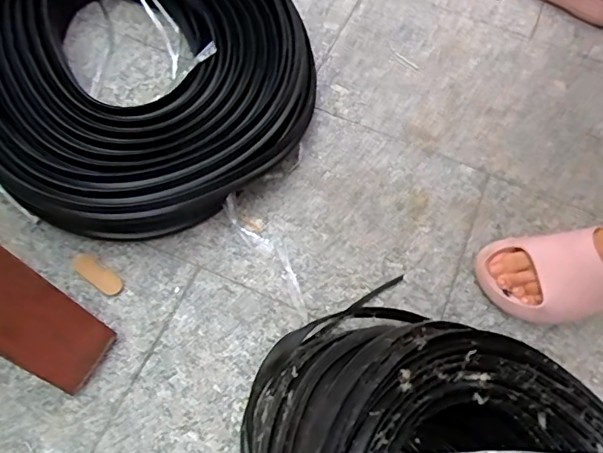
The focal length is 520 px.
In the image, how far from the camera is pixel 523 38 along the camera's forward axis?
2.828ft

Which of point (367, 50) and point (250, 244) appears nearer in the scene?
point (250, 244)

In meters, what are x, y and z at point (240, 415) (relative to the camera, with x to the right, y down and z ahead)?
(-0.067, 0.209, 0.571)

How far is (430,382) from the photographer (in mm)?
444

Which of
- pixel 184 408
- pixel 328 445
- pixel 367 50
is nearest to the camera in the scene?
pixel 328 445

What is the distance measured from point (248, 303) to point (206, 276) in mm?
64

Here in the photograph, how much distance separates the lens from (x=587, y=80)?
82.8 centimetres

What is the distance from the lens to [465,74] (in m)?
0.822

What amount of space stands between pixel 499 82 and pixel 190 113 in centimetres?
48.6

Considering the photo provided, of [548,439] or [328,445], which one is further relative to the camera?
[548,439]

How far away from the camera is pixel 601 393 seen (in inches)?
23.56

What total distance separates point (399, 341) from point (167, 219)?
322mm

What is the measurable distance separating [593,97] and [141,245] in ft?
2.355

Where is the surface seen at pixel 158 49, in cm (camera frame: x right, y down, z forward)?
(-23.1, -28.5, 83.0)

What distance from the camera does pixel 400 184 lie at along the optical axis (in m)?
0.721

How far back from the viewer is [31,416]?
56.7 cm

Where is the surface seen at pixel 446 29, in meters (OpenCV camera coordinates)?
(0.244, -0.332, 0.870)

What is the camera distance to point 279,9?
764 mm

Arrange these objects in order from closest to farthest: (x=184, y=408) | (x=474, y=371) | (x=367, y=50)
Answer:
(x=474, y=371)
(x=184, y=408)
(x=367, y=50)

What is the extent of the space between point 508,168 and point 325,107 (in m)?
0.280

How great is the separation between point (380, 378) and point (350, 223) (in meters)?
0.280

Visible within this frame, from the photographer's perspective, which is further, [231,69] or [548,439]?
[231,69]

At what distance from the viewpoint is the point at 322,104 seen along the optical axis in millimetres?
776
